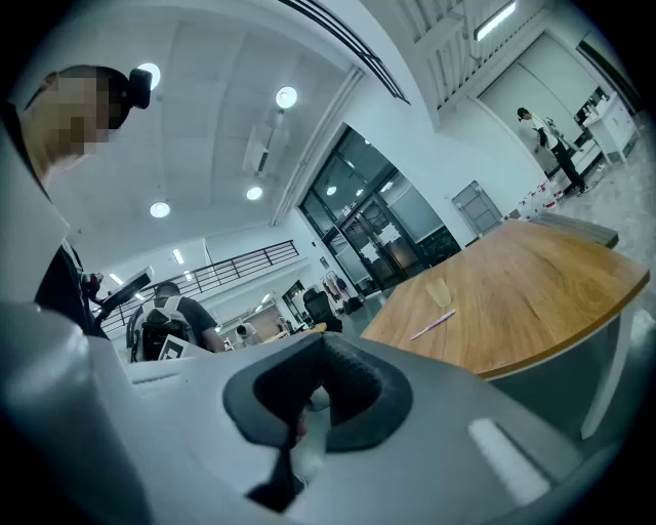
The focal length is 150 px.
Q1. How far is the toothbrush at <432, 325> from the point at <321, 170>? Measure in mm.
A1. 4963 mm

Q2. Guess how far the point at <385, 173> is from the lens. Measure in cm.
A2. 315.0 cm

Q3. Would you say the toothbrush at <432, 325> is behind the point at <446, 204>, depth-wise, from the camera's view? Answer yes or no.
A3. No

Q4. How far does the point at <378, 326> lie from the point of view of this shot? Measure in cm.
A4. 71.9 cm

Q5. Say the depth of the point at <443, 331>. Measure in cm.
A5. 36.6 cm

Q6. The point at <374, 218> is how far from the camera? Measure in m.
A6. 3.792 m

